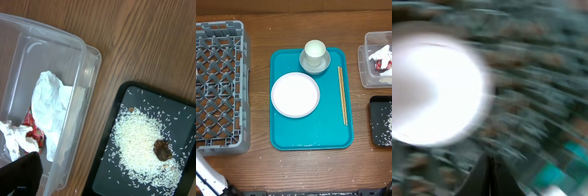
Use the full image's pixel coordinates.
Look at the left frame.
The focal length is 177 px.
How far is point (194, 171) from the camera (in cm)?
35.6
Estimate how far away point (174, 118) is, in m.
0.355
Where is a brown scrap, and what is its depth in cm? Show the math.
Position in the image: (162, 151)
Endpoints: (158, 139), (165, 160)
Span in the image = √((165 − 158)² + (160 − 139)²) = 22 px
True span ≈ 4.5 cm
Distance from the camera = focal length × true span / span in the image = 177 × 4.5 / 22 = 36.2 cm
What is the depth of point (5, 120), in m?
0.397
